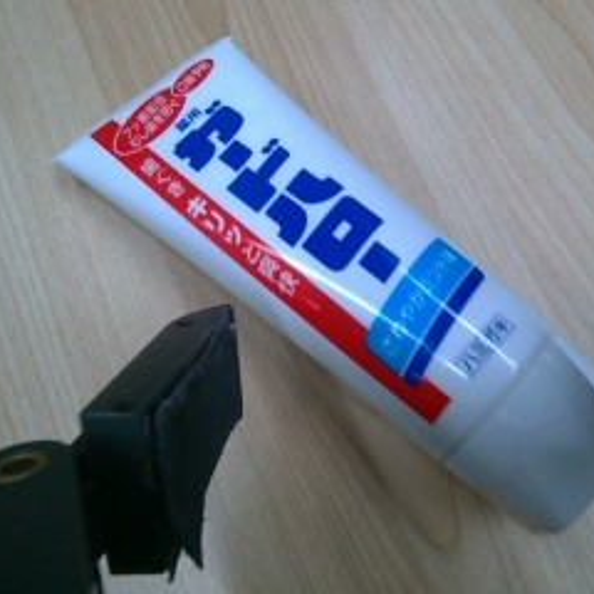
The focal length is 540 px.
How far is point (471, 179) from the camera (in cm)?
16.1
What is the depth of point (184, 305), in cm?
14.4
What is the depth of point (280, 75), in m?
0.166
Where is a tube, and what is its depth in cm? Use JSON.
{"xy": [337, 261], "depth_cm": 11.6}
